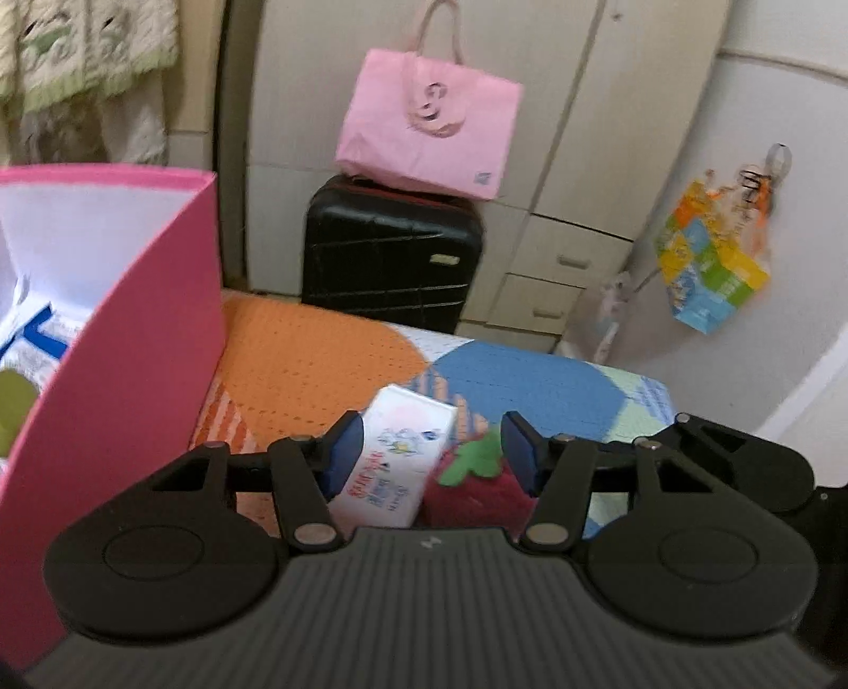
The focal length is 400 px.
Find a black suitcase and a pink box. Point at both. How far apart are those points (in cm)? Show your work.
Black suitcase: pixel (384, 254), depth ~ 72.7 cm
Pink box: pixel (119, 245), depth ~ 16.9 cm
Gap in the image plane ~ 13.0 cm
Depth gap = 72.7 - 16.9 = 55.8 cm
Straight-line distance = sqrt(gap in the image plane**2 + depth gap**2) = sqrt(13.0**2 + 55.8**2) = 57.3 cm
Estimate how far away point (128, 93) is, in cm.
62.3
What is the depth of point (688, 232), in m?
0.657
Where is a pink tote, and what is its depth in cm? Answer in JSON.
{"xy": [425, 125], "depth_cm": 67.3}
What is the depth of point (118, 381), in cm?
10.0
